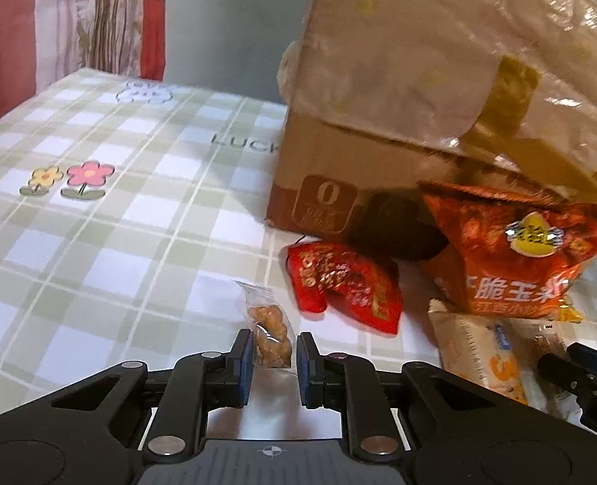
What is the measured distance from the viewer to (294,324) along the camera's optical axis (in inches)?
7.75

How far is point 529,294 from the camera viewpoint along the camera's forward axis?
17.1 centimetres

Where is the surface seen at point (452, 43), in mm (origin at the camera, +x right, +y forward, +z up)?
(80, 152, 101)

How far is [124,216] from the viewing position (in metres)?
0.226

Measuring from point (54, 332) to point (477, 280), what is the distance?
226 millimetres

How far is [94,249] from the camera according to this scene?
200 mm

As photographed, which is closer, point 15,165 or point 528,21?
point 528,21

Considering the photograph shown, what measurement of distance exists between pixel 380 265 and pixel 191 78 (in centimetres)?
107.1

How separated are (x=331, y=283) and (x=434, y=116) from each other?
0.114m

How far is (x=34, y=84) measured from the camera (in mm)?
364

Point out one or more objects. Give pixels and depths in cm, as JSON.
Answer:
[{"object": "red packet", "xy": [348, 285], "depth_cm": 21.6}, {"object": "taped cardboard box", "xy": [425, 72], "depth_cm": 16.5}, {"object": "checked tablecloth", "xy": [87, 241], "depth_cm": 20.2}, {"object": "orange corn chips bag", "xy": [521, 256], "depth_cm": 16.3}]

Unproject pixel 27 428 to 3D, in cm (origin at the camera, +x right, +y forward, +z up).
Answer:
(-5.4, 5.1, -3.8)

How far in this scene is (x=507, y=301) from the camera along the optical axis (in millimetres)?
180

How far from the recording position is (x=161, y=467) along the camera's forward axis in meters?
0.050

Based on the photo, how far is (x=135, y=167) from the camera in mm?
268

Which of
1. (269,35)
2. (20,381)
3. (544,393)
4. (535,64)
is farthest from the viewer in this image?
(269,35)

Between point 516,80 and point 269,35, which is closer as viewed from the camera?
point 516,80

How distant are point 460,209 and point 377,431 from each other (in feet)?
0.472
